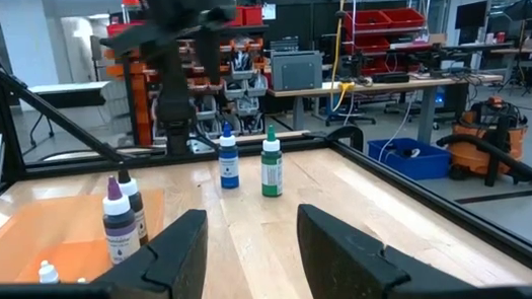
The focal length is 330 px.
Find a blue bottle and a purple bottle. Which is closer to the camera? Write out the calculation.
Blue bottle: pixel (230, 180), depth: about 58.9 cm
Purple bottle: pixel (122, 234), depth: about 36.4 cm
Comparison: 36.4 < 58.9
Closer to the camera: purple bottle
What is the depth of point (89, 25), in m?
4.353
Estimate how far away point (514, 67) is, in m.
4.157
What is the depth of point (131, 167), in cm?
73.0
